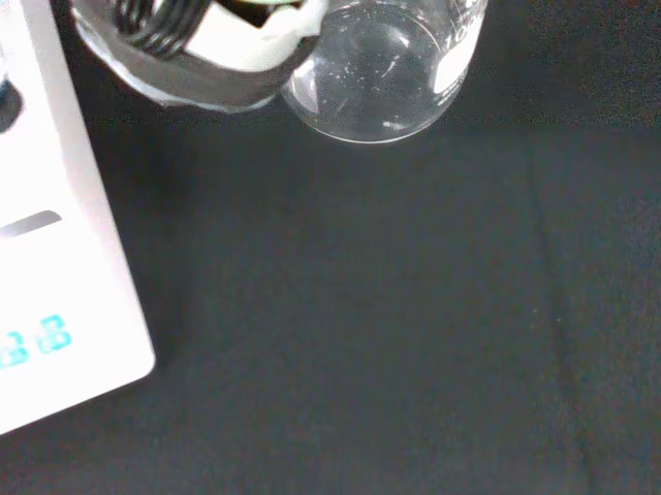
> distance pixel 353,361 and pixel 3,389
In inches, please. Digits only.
5.3
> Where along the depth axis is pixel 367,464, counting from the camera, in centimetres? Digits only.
25.2
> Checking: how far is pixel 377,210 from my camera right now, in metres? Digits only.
0.294
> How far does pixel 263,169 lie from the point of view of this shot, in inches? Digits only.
12.0
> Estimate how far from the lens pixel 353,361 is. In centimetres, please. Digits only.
26.8
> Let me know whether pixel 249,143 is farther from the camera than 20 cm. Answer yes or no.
Yes
